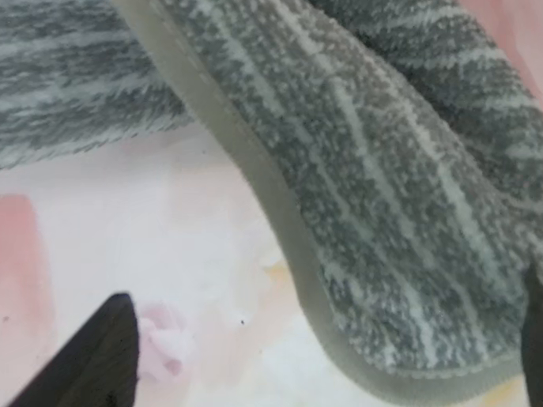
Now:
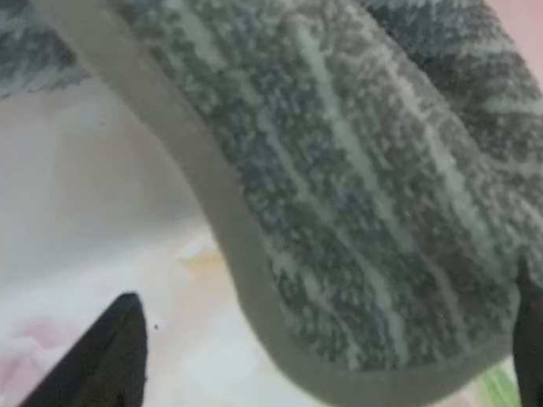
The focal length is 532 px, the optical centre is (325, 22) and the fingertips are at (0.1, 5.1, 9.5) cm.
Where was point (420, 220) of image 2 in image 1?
[437, 240]
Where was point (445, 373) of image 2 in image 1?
[467, 377]
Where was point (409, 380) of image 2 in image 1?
[437, 380]
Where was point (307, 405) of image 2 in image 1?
out of view
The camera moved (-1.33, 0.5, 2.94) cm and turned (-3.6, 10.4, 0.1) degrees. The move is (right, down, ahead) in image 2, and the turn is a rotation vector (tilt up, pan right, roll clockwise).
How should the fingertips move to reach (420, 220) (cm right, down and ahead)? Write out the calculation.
In image 1: (437, 240)
Lens distortion: small
Without the rotation = (437, 240) rotated by (3.6, -10.4, -0.1) degrees = (338, 198)
Parallax in x = 338 - 420 = -82 px
Pixels from centre = 338 - 325 = 13 px
Depth = (focal length · move right - pixels from centre · move ahead) / parallax = (532 · (-1.33) - 13 · 2.94) / (-82) = (-707.56 - 38.22) / (-82) = -745.78 / (-82) = 9.1 cm
Right of the camera ≈ 1.6 cm
Down from the camera ≈ 3.2 cm
From the fingertips = (right, down, depth) - fingertips = (1.6, 3.2, 9.1) - (0.1, 5.1, 9.5) = (1.5, -1.9, -0.4) cm
Between the fingers? no
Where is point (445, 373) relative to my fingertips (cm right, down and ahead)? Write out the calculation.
In image 1: (467, 377)
Lens distortion: small
Without the rotation = (467, 377) rotated by (3.6, -10.4, -0.1) degrees = (364, 321)
Parallax in x = 364 - 445 = -81 px
Pixels from centre = 364 - 325 = 39 px
Depth = (focal length · move right - pixels from centre · move ahead) / parallax = (532 · (-1.33) - 39 · 2.94) / (-81) = (-707.56 - 114.66) / (-81) = -822.22 / (-81) = 10.2 cm
Right of the camera ≈ 2.3 cm
Down from the camera ≈ 6.3 cm
From the fingertips = (right, down, depth) - fingertips = (2.3, 6.3, 10.2) - (0.1, 5.1, 9.5) = (2.2, 1.2, 0.7) cm
Between the fingers? maybe
